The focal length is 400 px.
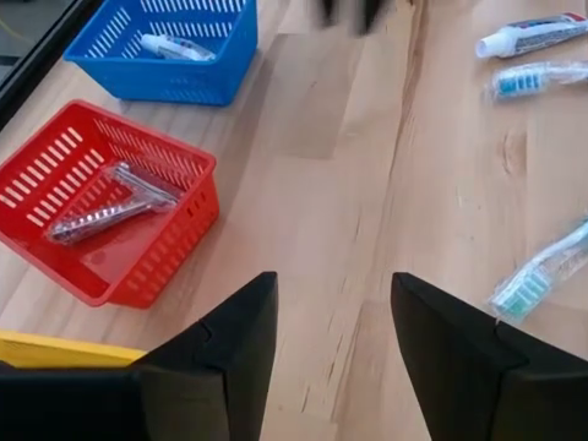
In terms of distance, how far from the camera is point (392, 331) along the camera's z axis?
0.24m

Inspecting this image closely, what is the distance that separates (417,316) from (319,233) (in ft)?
0.63

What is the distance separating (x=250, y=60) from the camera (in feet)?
1.26

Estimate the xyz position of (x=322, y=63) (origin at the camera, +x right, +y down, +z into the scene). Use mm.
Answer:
(27, -146, 368)

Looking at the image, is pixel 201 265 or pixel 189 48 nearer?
pixel 201 265

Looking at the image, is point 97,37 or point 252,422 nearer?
point 252,422

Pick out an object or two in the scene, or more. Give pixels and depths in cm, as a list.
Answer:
- razor [107, 210]: 30.8 cm

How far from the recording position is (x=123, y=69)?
33.7cm

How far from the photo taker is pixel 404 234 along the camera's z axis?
0.27 meters

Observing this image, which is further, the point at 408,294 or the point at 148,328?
the point at 148,328

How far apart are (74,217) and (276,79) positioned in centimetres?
21.0

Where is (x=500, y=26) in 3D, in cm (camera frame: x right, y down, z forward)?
(18.6, -17.5, 35.3)

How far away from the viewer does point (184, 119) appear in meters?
0.36

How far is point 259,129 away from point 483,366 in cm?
30.3

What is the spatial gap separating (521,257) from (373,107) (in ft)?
0.54

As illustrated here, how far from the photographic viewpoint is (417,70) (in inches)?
13.48

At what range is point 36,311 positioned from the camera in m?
0.29

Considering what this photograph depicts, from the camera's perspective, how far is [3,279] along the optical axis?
30.7 centimetres
